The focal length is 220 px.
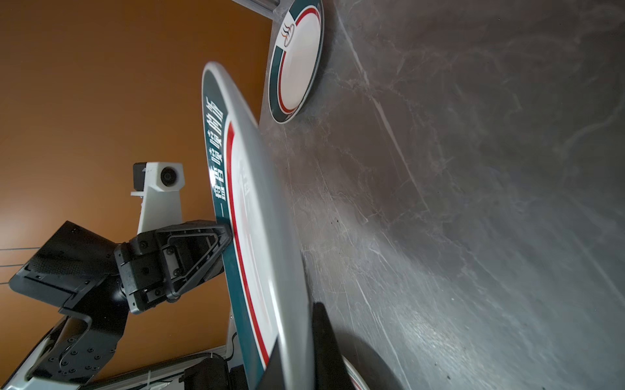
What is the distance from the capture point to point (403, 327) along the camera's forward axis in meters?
0.201

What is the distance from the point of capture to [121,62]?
0.470 meters

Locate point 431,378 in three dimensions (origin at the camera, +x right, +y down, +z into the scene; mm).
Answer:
(102, 143, 177)

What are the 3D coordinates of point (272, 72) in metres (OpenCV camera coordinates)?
(-0.069, -0.233, 0.470)

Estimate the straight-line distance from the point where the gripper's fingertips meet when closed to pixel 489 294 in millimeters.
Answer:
138

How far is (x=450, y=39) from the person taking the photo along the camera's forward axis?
0.589 feet

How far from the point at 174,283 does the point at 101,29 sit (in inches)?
21.05

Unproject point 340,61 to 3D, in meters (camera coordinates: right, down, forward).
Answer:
(0.049, -0.166, 0.304)

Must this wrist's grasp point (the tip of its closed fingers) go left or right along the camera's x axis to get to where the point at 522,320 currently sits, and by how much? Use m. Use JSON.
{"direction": "right", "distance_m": 0.134}

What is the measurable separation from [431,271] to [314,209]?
0.604 feet

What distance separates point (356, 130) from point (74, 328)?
395 mm

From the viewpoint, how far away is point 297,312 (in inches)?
2.44

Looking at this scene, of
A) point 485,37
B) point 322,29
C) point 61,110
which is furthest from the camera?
point 61,110

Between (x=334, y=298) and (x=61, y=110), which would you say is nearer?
(x=334, y=298)

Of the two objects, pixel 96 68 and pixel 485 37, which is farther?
pixel 96 68

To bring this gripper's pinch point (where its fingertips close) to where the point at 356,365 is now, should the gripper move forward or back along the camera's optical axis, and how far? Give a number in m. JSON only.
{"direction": "back", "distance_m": 0.033}

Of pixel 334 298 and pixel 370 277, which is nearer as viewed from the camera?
pixel 370 277

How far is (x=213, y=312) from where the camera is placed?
2.324 ft

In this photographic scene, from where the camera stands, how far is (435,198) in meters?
0.183

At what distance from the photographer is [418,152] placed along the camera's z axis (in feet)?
0.652

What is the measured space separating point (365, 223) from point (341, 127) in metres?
0.123

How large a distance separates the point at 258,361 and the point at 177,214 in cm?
25.6

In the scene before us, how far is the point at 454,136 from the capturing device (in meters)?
0.173

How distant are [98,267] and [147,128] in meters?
0.374

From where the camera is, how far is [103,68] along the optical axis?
46.0 cm

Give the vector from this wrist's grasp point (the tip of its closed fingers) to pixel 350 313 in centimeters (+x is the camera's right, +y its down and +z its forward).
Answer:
(5.4, 8.7, 16.4)

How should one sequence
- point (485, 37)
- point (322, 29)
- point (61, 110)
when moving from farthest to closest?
1. point (61, 110)
2. point (322, 29)
3. point (485, 37)
